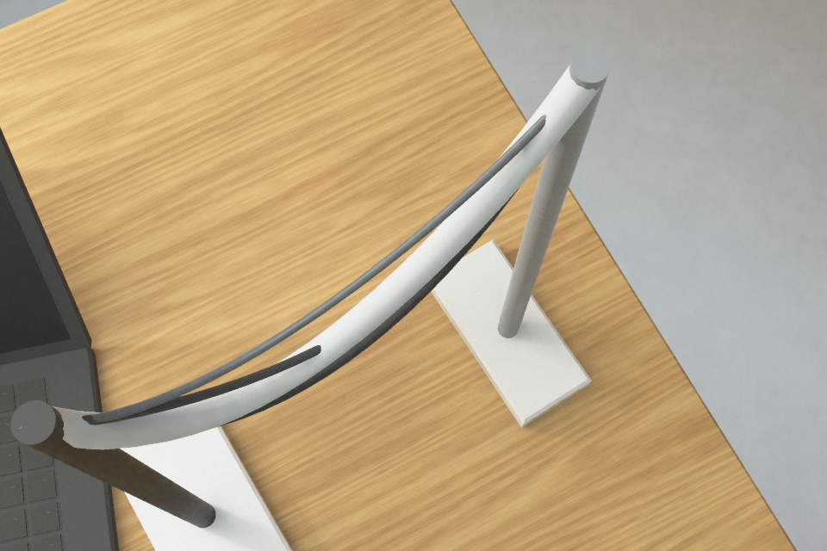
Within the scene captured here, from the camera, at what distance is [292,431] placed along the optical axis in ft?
2.083

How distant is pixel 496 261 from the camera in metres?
0.655

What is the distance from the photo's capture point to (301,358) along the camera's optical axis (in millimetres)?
440

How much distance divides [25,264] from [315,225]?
0.594ft

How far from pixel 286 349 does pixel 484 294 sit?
0.129 metres

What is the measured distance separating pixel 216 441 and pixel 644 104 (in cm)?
113.5

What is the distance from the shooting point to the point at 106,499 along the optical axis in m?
0.611

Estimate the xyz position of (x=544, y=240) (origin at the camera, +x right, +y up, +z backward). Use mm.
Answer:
(60, 16, -479)

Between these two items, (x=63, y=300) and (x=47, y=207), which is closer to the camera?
(x=63, y=300)

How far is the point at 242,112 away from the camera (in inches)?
27.77

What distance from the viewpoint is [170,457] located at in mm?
615

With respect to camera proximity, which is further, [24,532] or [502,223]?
[502,223]

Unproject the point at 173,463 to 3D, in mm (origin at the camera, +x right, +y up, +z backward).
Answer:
(-142, -111, -614)

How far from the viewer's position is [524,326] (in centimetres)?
64.1

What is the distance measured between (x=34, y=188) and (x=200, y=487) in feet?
0.767

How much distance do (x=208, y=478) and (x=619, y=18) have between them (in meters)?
1.234

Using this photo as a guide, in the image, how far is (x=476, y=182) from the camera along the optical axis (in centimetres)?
37.9

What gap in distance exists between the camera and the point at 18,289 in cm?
60.3

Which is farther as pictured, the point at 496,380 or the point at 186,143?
the point at 186,143

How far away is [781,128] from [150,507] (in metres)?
1.253

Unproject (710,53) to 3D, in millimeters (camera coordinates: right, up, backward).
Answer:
(461, 344, -1616)
